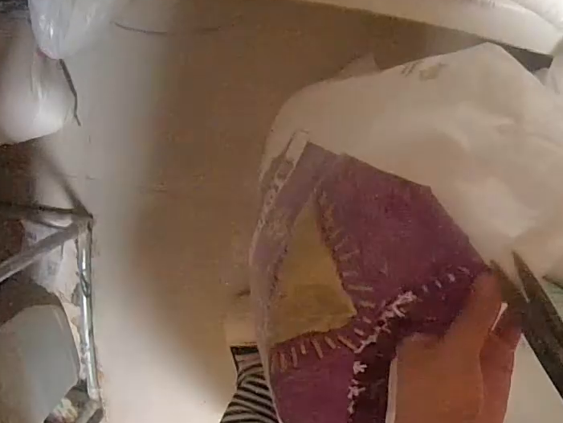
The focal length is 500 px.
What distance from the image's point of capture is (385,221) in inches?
13.77

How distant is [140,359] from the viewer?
1044mm

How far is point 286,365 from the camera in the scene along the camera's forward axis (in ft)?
1.29

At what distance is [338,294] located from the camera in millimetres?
379

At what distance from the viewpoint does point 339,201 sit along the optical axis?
379 millimetres

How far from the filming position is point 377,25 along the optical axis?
0.77m

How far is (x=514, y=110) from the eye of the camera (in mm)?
285

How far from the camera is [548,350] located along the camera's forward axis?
0.22 meters
